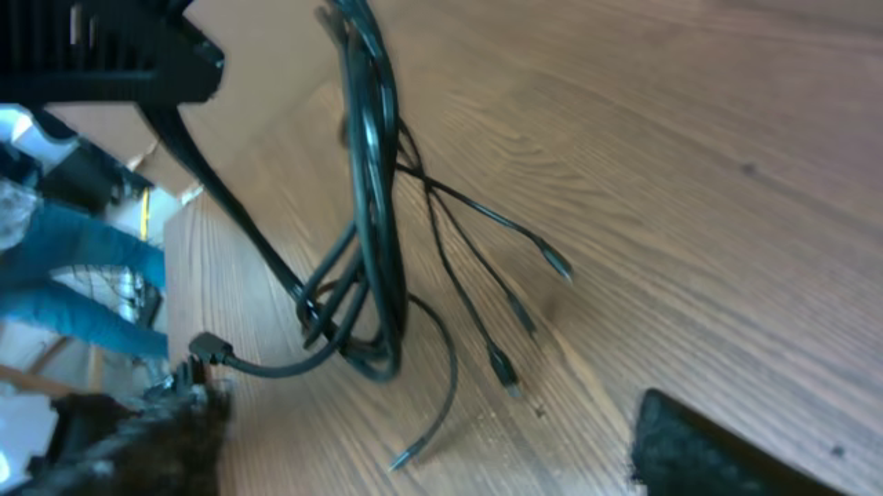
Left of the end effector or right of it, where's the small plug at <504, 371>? right
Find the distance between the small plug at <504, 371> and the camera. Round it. ~37 cm
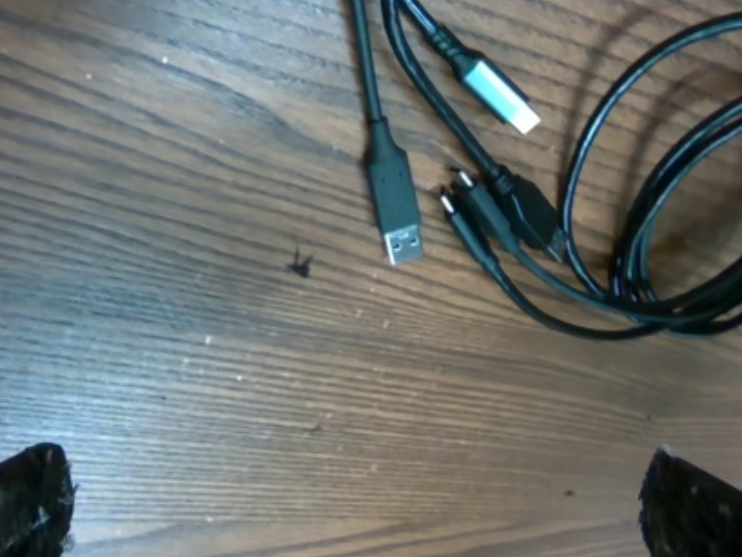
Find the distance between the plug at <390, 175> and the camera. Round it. ~19 cm
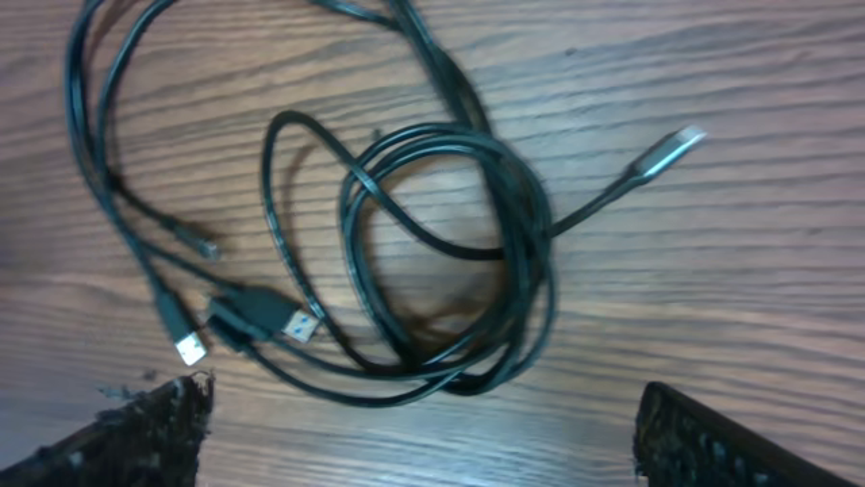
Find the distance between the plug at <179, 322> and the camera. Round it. ~22 cm
